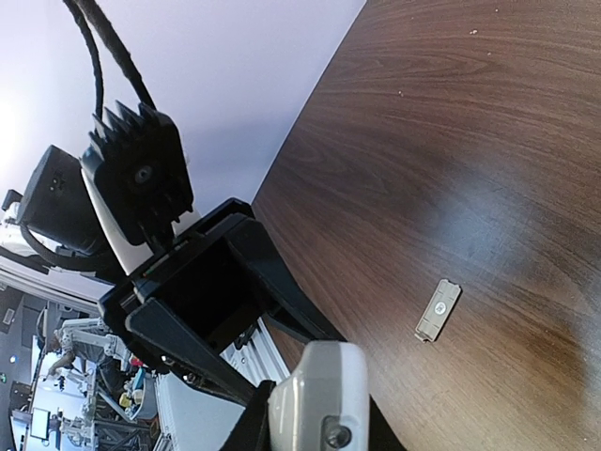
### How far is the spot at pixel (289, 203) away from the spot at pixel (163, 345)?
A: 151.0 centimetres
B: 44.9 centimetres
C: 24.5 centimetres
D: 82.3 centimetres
B

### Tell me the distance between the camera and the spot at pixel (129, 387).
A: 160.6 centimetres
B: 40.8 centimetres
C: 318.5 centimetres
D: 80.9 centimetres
A

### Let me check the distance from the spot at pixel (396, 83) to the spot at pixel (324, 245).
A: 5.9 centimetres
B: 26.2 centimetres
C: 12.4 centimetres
B

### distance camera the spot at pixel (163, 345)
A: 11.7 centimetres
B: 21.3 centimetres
A

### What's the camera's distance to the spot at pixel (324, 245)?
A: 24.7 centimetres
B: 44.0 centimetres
B

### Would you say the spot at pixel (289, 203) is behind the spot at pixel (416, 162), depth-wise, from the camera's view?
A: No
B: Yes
B

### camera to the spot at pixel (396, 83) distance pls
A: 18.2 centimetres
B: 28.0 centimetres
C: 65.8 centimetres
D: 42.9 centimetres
D

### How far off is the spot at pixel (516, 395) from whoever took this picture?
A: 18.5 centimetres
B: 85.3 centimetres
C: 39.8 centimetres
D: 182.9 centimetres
A

